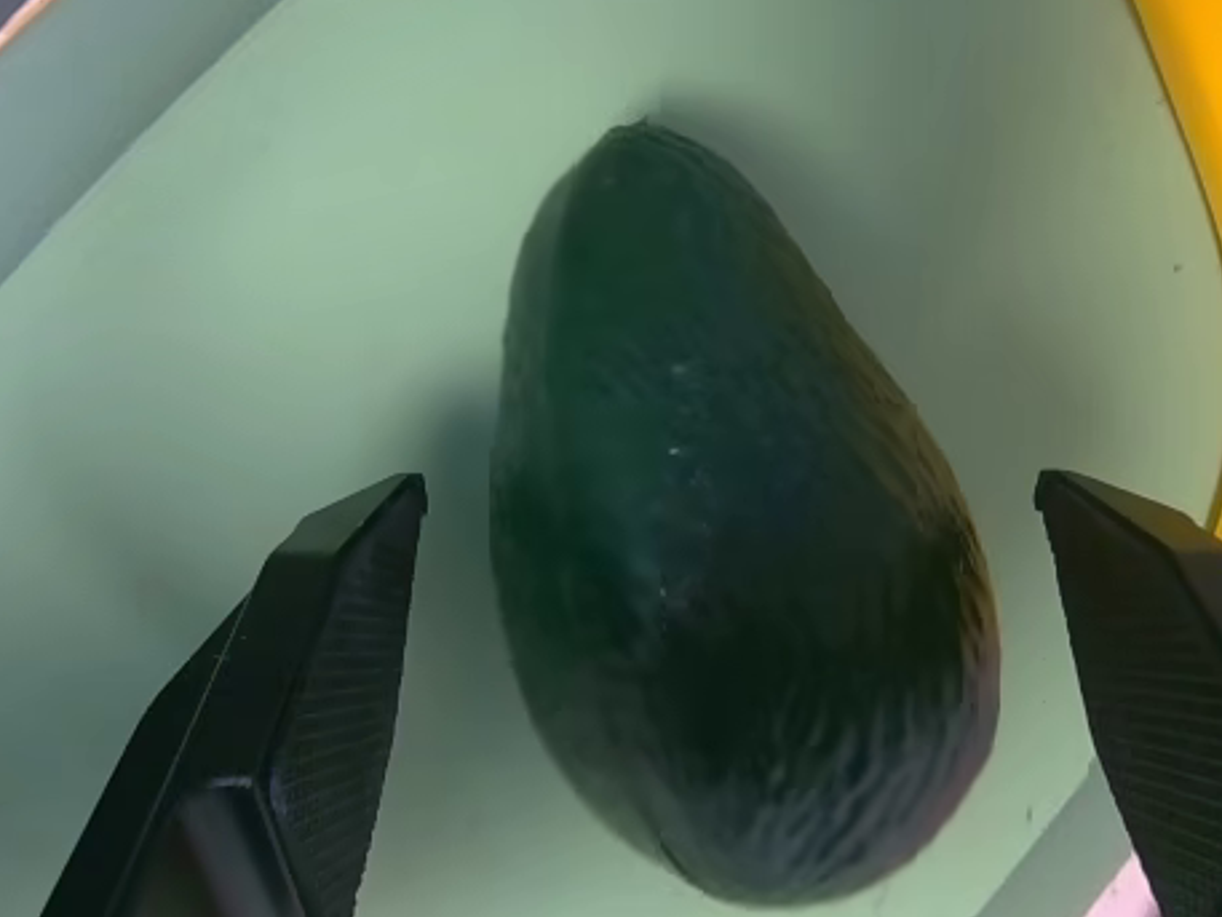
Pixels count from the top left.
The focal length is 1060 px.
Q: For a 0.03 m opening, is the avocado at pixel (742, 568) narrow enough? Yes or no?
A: No.
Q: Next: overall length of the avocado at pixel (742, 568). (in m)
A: About 0.082 m.
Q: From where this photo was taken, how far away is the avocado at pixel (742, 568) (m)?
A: About 0.108 m.
